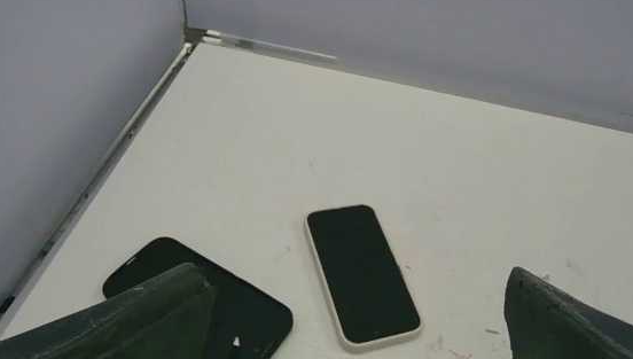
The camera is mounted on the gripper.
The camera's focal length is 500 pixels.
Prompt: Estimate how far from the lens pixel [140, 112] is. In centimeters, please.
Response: 63.2

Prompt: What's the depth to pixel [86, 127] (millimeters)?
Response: 558

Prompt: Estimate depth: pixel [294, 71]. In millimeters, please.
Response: 680

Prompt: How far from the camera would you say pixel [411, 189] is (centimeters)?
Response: 54.0

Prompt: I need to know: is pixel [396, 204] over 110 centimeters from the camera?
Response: no

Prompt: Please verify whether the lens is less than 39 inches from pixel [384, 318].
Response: yes

